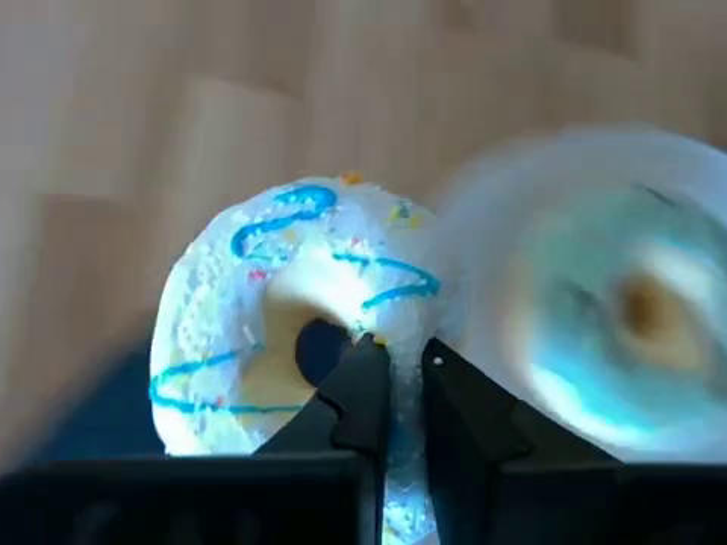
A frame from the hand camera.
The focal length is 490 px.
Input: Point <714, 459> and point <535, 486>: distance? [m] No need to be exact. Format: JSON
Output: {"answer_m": 0.17}
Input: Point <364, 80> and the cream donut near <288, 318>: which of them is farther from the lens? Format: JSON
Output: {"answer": "point <364, 80>"}
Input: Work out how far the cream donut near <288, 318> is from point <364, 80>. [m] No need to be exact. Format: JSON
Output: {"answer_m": 0.12}
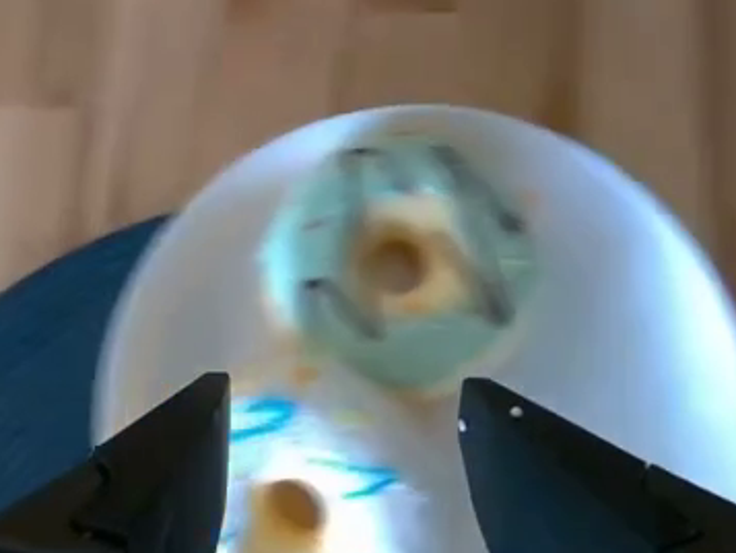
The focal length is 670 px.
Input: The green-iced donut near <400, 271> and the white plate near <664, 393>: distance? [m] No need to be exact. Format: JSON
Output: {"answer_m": 0.10}
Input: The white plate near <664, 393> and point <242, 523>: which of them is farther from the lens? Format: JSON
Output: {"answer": "white plate near <664, 393>"}
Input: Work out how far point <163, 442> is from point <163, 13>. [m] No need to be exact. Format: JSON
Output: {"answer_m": 0.23}
